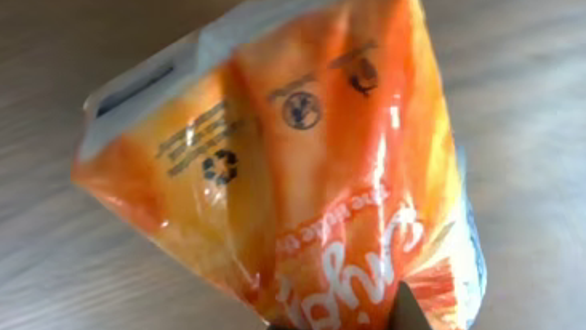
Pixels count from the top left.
Which way to the orange plastic snack packet from the tool tip, left or right? Answer in JSON.
Answer:
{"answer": "left"}
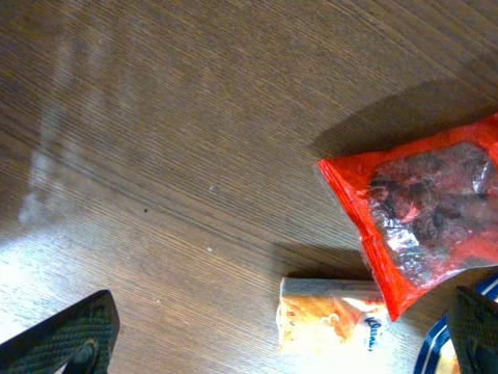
Which way to the packet located at <331, 318> from the tool tip, left or right? Answer in JSON.
Answer:
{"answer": "right"}
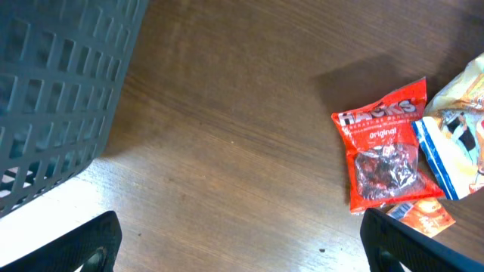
Which way to the red bag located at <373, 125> from the tool tip, left or right? Answer in JSON.
Answer:
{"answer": "right"}
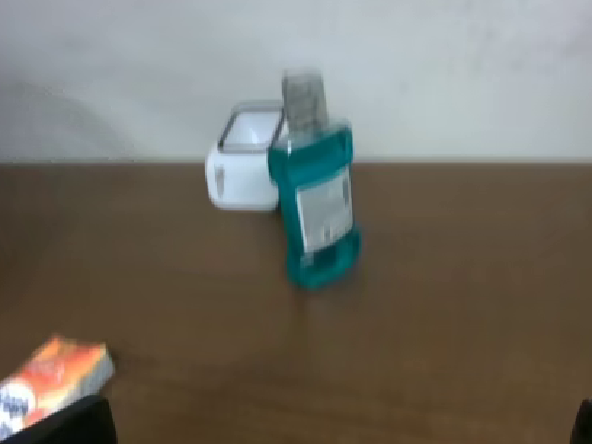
Which way to the white printed label located at <323, 200> from the tool tip, left or right? Answer in JSON.
Answer:
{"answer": "left"}
